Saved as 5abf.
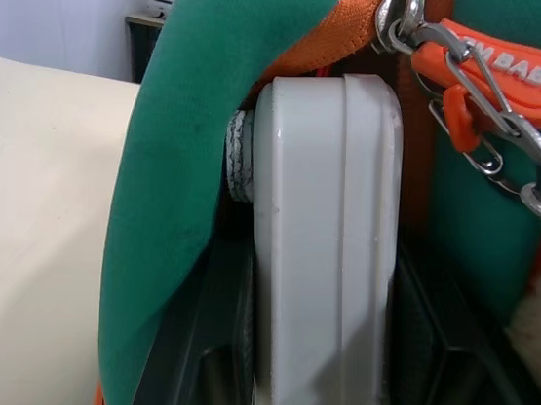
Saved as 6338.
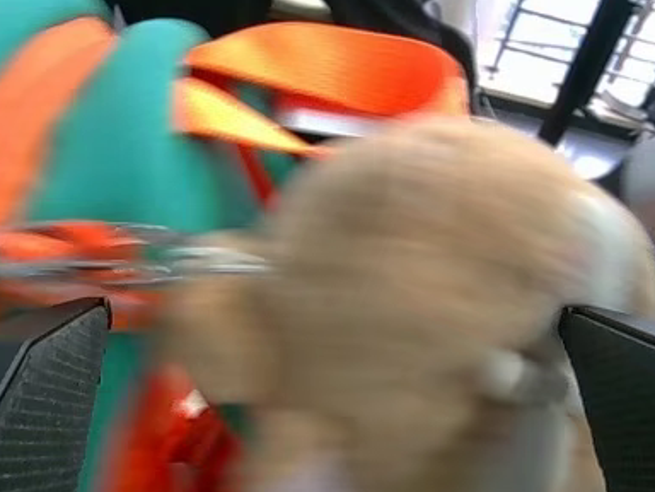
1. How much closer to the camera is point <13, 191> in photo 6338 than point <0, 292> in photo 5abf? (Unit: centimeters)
11.6 cm
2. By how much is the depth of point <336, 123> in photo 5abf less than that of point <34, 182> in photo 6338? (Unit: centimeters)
5.1 cm
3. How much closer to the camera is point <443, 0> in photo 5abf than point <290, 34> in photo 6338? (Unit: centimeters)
11.2 cm
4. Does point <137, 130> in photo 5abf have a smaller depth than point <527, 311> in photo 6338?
yes
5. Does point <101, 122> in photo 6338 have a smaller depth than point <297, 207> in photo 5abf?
no
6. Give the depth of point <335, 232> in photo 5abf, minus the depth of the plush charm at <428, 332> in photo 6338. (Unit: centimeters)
-3.1 cm
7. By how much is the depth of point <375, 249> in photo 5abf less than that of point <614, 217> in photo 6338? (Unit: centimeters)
4.3 cm
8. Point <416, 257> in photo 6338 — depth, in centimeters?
10.1 cm
